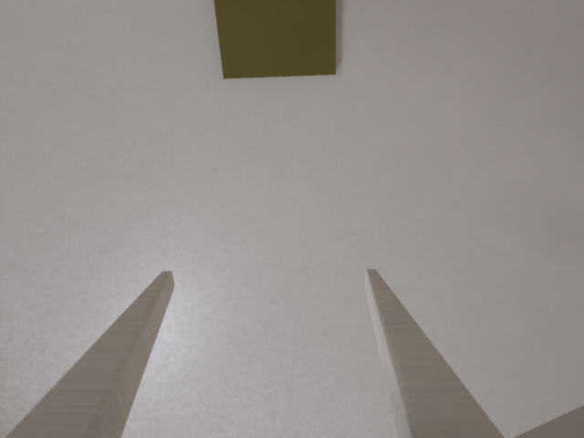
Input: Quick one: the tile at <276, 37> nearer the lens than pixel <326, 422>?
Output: Yes.
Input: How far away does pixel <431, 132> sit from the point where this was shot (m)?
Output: Approx. 0.362 m.
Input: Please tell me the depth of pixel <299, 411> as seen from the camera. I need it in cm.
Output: Approx. 55.4 cm.
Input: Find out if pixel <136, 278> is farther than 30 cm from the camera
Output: Yes.
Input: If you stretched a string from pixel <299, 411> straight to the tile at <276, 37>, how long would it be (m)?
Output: Approx. 0.454 m.
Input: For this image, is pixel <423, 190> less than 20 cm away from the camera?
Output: No.
